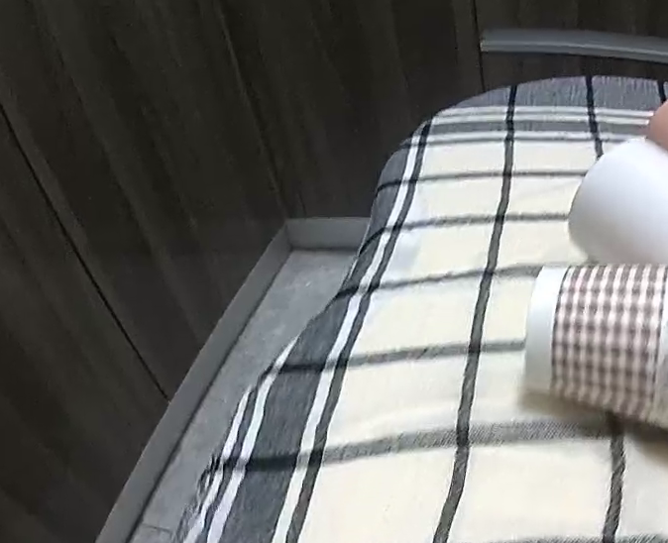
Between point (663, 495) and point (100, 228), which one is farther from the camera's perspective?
point (100, 228)

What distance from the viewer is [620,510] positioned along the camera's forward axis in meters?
0.19

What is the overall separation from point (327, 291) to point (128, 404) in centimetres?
44.0

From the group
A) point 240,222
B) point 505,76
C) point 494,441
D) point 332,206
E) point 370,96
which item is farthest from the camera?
point 332,206

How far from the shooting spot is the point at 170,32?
809mm

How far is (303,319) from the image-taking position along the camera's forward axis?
3.454ft

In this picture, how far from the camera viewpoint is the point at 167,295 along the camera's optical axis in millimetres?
849

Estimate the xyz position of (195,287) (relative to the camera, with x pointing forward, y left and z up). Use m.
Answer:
(0.914, 0.209, -0.019)

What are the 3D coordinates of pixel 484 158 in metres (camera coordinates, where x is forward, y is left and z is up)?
(0.407, -0.099, 0.081)

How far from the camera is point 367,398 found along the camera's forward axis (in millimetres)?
258

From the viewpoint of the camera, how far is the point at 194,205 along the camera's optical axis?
0.90 m

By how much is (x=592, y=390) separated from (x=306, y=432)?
11.9cm

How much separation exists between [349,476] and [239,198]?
0.82 m

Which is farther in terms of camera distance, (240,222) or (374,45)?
(240,222)

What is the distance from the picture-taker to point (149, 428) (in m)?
0.81

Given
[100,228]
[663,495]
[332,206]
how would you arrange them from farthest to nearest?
[332,206] → [100,228] → [663,495]

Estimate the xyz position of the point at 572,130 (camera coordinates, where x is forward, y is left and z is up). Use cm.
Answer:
(41.9, -16.9, 11.2)

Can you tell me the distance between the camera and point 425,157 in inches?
16.67

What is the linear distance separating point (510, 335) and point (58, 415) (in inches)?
22.59

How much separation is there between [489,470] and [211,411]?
2.505 feet

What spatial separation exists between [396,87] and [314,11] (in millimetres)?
175

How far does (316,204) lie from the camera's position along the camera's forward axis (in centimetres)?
111.7

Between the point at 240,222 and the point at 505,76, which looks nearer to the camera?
the point at 505,76
